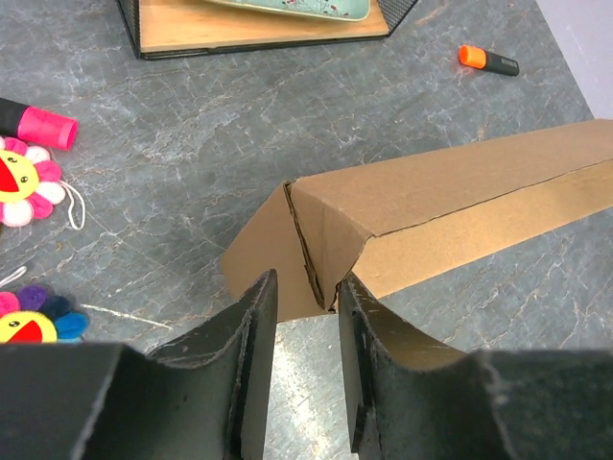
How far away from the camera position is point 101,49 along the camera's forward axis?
13.00 inches

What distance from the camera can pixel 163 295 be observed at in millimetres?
301

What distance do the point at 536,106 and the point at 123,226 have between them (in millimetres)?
577

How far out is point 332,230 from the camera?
0.489 ft

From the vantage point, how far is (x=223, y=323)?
0.299 ft

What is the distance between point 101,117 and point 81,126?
0.017 metres

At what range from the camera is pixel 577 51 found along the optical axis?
612 millimetres

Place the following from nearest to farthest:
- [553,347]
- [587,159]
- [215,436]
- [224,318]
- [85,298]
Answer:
[215,436] → [224,318] → [587,159] → [85,298] → [553,347]

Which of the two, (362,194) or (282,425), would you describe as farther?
(282,425)

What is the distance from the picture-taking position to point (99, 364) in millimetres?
33

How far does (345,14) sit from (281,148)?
0.171 meters

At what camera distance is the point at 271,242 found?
202 mm

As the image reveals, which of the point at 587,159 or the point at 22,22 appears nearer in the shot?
the point at 587,159

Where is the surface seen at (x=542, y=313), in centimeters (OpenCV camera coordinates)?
(28.9, 10.2, 45.1)

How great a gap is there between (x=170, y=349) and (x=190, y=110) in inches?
12.35

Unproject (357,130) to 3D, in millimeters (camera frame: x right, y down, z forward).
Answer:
(56, -110, 413)

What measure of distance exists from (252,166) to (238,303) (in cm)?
26.5

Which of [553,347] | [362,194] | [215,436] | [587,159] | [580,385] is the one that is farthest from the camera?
[553,347]

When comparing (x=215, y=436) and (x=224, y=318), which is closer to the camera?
(x=215, y=436)

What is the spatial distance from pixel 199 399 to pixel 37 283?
0.286m

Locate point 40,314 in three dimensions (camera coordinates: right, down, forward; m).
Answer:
(-0.180, 0.057, 0.255)

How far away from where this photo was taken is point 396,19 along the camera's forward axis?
439 mm

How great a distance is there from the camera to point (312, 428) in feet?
1.043
